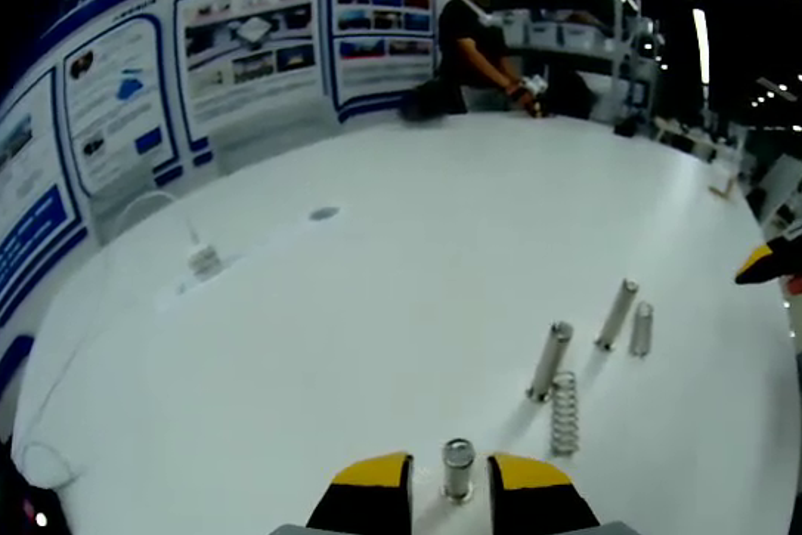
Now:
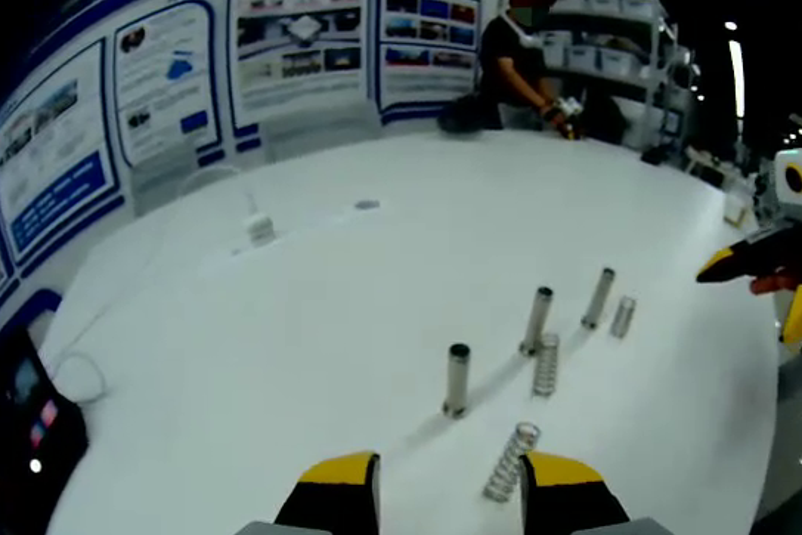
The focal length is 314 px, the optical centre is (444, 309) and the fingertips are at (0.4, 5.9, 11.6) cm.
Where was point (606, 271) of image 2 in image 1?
[625, 286]
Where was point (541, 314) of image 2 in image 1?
[556, 355]
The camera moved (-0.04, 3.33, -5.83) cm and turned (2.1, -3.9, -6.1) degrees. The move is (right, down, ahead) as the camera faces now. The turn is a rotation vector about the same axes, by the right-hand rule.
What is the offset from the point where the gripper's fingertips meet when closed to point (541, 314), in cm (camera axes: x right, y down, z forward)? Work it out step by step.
Same point in image 1: (556, 355)
Lens distortion: small
Corrected for the turn = (556, 355) rotated by (-2.1, 3.9, 6.1) degrees = (575, 381)
Shift in y = 381 - 314 = 67 px
Pixels from centre = 381 - 309 = 72 px
Depth = (focal length * move down - pixels from centre * move ahead) / shift = (314 * 3.33 - 72 * (-5.83)) / 67 = (1045.62 - (-419.76)) / 67 = 1465.38 / 67 = 21.9 cm
Right of the camera ≈ 7.0 cm
Down from the camera ≈ 0.3 cm
Offset = (right, down, depth) - fingertips = (7.0, 0.3, 21.9) - (0.4, 5.9, 11.6) = (6.6, -5.6, 10.3) cm
If I closed now, would that point be between the fingertips? no
